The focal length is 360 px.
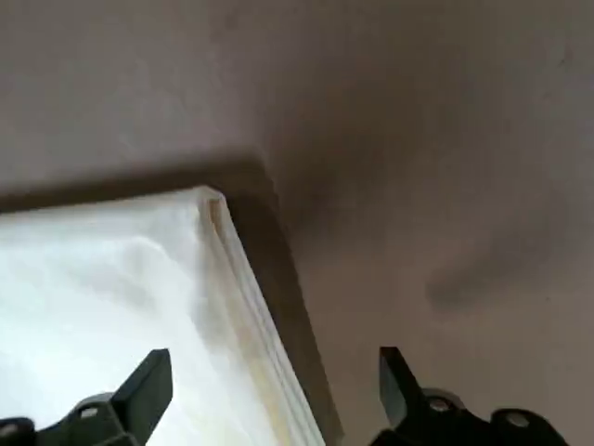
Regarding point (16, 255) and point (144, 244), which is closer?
point (144, 244)

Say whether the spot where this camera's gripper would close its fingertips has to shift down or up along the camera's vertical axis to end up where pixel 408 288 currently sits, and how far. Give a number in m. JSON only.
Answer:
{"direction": "up", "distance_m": 0.027}

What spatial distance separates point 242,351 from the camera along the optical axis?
16.8 centimetres

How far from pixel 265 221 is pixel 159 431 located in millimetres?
223

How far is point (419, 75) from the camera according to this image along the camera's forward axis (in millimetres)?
104

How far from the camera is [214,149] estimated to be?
13.2cm

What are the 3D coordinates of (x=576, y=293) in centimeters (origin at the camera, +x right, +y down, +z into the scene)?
(10.7, 2.6, 13.7)

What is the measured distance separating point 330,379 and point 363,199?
122 millimetres

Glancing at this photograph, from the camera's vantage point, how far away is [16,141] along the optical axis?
148mm

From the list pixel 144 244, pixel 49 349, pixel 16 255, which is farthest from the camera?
pixel 49 349

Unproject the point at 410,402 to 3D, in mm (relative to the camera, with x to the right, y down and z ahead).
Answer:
(32, 51, 103)

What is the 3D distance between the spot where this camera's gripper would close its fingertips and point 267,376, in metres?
0.04

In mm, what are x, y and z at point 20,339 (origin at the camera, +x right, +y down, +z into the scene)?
(-182, 76, 234)

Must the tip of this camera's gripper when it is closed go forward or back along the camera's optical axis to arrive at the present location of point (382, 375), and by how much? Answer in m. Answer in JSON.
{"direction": "back", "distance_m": 0.026}

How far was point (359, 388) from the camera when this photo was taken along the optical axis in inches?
8.05

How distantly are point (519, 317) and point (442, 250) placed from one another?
0.05m

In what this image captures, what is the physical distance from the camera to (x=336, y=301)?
16.6 centimetres

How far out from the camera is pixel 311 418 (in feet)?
0.76

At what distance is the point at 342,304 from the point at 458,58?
110 mm

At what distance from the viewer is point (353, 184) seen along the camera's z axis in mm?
129

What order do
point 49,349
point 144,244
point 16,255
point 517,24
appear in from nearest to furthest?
point 517,24, point 144,244, point 16,255, point 49,349

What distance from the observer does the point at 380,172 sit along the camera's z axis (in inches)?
4.91

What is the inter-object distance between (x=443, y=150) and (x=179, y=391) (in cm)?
20.3

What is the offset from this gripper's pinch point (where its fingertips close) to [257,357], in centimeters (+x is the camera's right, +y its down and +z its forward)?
(-1.1, 0.9, 1.7)

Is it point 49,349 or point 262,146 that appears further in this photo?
point 49,349

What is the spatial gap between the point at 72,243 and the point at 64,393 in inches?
7.40
